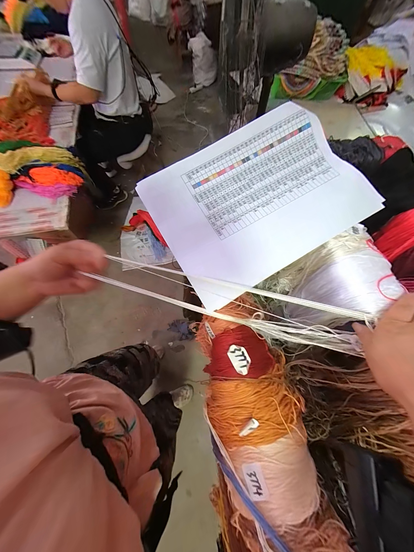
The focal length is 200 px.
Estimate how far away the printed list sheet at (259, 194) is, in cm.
27.9
